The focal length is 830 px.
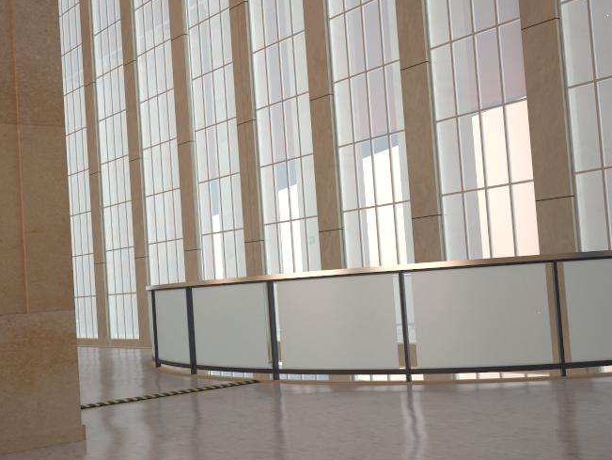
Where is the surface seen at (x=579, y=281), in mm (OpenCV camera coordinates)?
(3904, 744, 12147)

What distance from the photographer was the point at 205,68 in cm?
2624

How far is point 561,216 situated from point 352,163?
619 cm

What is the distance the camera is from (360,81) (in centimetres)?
2099

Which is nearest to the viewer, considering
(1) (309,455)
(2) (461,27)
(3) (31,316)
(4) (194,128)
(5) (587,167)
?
(1) (309,455)

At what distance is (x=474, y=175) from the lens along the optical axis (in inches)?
723

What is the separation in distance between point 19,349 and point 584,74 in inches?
478

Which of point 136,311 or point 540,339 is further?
point 136,311

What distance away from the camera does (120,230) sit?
100 feet

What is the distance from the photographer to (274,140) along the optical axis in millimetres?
23644

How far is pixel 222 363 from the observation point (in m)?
14.7

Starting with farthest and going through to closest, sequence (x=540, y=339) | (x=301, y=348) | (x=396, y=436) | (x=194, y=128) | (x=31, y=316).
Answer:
(x=194, y=128) → (x=301, y=348) → (x=540, y=339) → (x=31, y=316) → (x=396, y=436)

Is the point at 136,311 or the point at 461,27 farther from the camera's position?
the point at 136,311

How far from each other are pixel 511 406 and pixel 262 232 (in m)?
14.9

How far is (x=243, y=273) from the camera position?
24.8 meters

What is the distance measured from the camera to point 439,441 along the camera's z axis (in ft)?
25.9

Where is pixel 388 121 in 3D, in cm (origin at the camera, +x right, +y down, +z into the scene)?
(198, -260, 2025)

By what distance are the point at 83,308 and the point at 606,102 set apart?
912 inches

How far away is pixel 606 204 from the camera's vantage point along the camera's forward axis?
630 inches

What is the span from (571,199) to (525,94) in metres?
2.47

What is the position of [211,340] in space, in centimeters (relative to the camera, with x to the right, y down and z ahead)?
(-171, 199, 1497)

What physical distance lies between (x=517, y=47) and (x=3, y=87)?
38.4ft

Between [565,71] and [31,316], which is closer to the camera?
[31,316]
